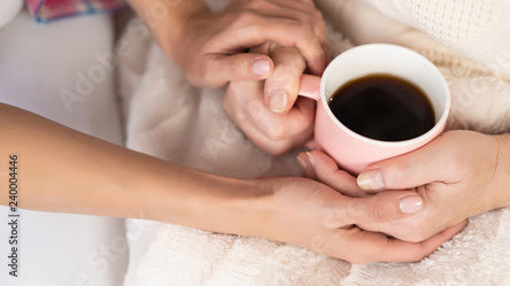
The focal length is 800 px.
Q1. Find the distance between the pink mug located at [364, 66] and the camera. (Unit: cm) Just the number.
A1. 54.3

Q2. Can you tell if the black coffee in mug located at [383, 108] is more than 110 centimeters away from the camera?
A2. no

Q3. How far apart are point [406, 208] and the pink mug located at [364, 66] in real space, point to point (cm)? Just the number.
A3. 10.1

Q4. Of the white ceramic mug rim located at [383, 143] and point [161, 82], is the latter farther from the camera?
A4. yes

Q5. How far is the black coffee in mug located at [383, 108] located from the white ceramic mug rim located at [383, 143] (cm)? Just the number.
A5. 5.3

Q6. What's the straight distance from point [153, 98] over to point [161, 82] (cm)? Just the number.
A6. 1.6

Q7. Which is closer to where the photo was taken from, point [153, 98] or point [406, 208]?
A7. point [406, 208]

Q8. Estimate how far from the lens point [456, 67] is. (Unit: cm) Just the number.
A8. 57.7

